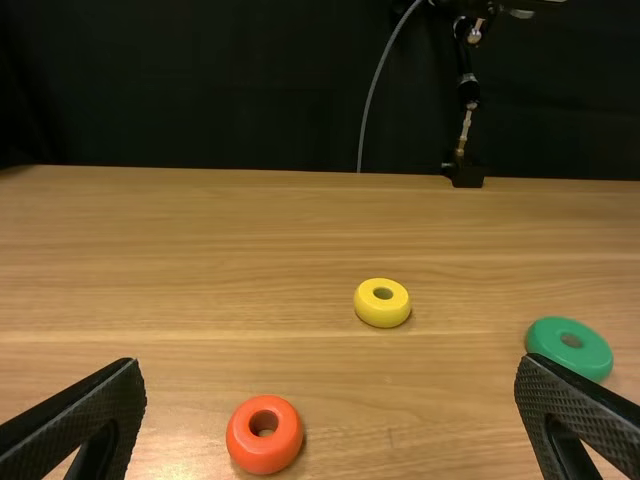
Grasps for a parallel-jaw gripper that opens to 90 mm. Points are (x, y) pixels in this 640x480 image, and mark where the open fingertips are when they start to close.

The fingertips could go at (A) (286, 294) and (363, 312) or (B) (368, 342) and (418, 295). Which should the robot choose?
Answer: B

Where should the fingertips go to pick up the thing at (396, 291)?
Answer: [[340, 301], [421, 317]]

